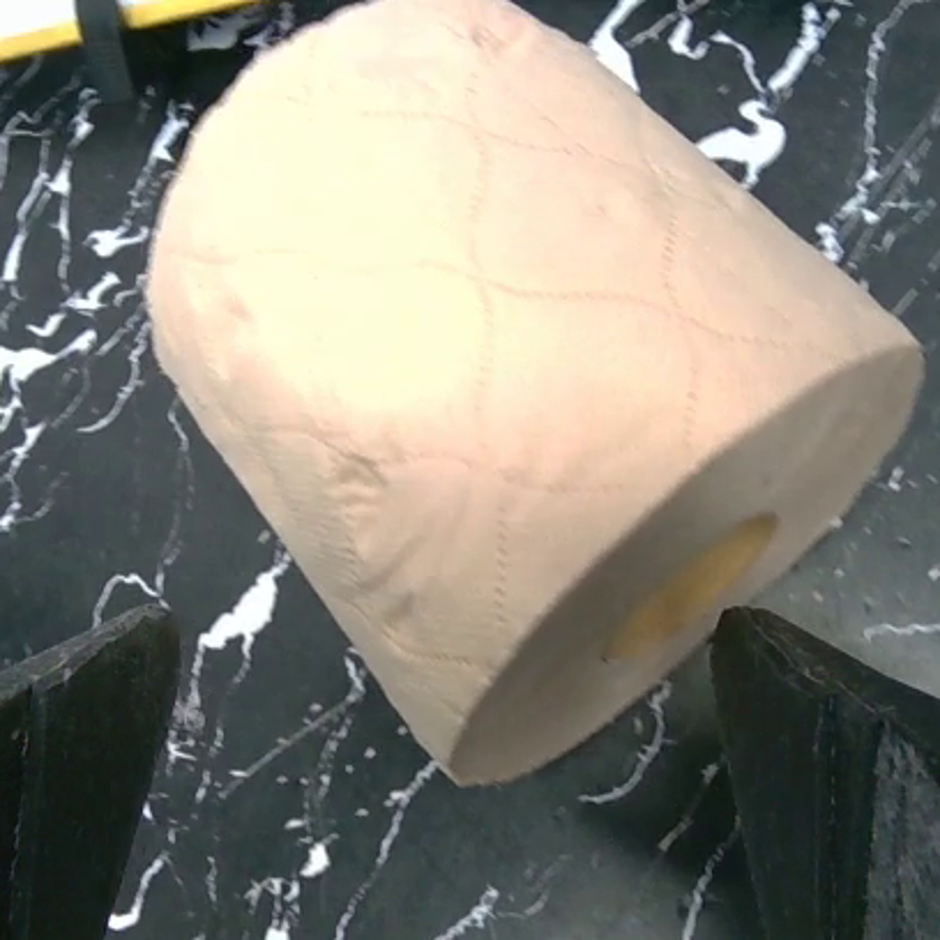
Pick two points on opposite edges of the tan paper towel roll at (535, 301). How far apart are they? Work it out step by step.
Actual span ≈ 9.3 cm
Opposite edges: (276, 530), (701, 155)
Span in the image = sqrt((701 - 276)^2 + (530 - 155)^2) = 567 px
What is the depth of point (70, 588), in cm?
27.2
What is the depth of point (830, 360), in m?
0.120
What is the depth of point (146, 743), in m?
0.132
